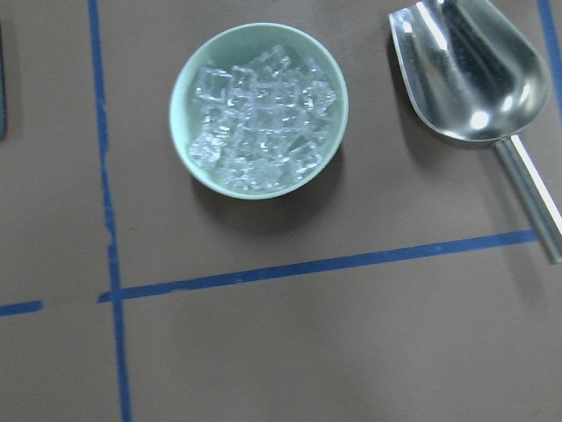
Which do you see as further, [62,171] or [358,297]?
[62,171]

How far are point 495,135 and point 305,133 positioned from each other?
0.141m

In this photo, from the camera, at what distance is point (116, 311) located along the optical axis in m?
0.367

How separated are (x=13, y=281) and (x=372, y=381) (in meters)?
0.339

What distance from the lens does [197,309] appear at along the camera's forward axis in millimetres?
358

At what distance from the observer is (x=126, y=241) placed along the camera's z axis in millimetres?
370

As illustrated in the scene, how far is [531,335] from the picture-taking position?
0.326 metres

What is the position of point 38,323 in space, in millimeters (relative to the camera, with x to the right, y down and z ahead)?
(-226, 105, 374)

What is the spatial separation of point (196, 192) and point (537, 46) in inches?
12.54

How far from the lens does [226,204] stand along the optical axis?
1.188 ft

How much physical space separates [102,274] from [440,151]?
0.318 m

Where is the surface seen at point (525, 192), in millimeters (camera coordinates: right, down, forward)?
(173, -12, 287)

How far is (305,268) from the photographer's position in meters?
0.350

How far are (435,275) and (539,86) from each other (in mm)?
163

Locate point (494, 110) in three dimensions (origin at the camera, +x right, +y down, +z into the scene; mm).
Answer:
(165, -77, 314)

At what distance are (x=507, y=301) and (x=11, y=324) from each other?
439mm

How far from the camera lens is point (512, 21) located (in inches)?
13.57

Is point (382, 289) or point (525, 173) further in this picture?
point (382, 289)

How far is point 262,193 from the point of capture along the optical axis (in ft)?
1.006

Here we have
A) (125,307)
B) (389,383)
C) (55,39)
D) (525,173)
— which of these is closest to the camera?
(525,173)

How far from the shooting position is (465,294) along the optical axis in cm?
33.4

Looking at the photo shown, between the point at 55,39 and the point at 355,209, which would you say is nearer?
the point at 355,209

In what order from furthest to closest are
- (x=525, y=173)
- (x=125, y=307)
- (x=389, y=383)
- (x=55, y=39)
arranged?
(x=55, y=39)
(x=125, y=307)
(x=389, y=383)
(x=525, y=173)
